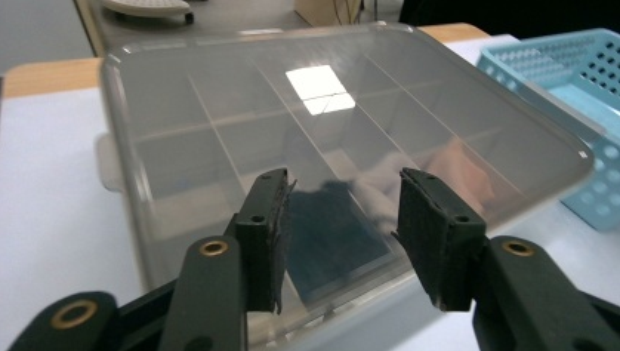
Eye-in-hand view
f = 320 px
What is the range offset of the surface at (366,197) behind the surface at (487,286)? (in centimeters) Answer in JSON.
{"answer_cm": 13.3}
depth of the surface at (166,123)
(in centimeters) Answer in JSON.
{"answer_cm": 22.4}
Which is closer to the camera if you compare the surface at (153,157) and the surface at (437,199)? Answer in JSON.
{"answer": "surface at (437,199)"}
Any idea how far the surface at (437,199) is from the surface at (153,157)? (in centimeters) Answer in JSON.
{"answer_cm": 17.8}
